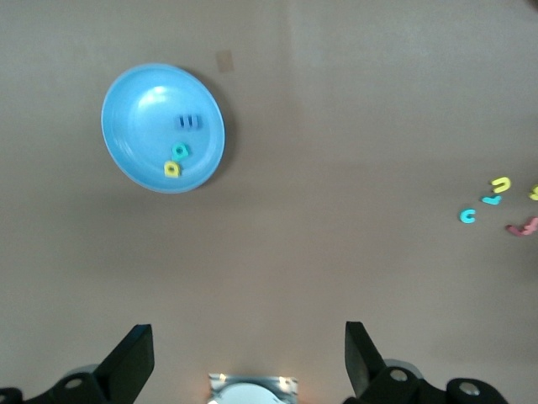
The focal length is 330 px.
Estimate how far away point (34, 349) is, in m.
0.743
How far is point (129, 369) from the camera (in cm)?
12.4
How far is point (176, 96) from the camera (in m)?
0.507
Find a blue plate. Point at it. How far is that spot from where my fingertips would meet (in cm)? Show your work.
Where the fingertips would meet: pixel (251, 328), depth ≈ 16.4 cm
Blue plate: pixel (161, 119), depth ≈ 52.3 cm
Forward = object depth − fingertip depth = 52.3 − 16.4 = 35.9 cm
Right of the fingertips ≈ -16.7 cm
Down from the fingertips ≈ -20.0 cm
Distance = √(forward² + right² + down²) = √(35.9² + (-16.7)² + (-20.0)²) = 44.4 cm
